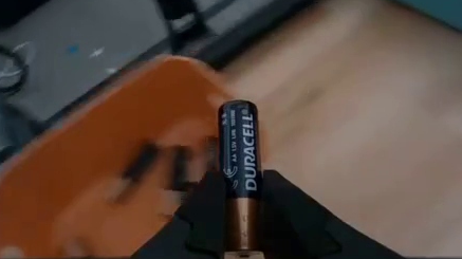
What would you say the width of the black-and-copper cylindrical Duracell battery at (x=240, y=169) is? (in metres)
=> Approx. 0.010 m.
What is the direct line distance between the black-and-copper cylindrical Duracell battery at (x=240, y=169) and the orange plastic bin at (x=70, y=188)? (in metres)
=> Approx. 0.173 m.
closest to cam between the orange plastic bin at (x=70, y=188) and the black-and-copper cylindrical Duracell battery at (x=240, y=169)?
=> The black-and-copper cylindrical Duracell battery.
What's the end-to-end length of the black-and-copper cylindrical Duracell battery at (x=240, y=169)? (in metres)
=> Approx. 0.047 m.
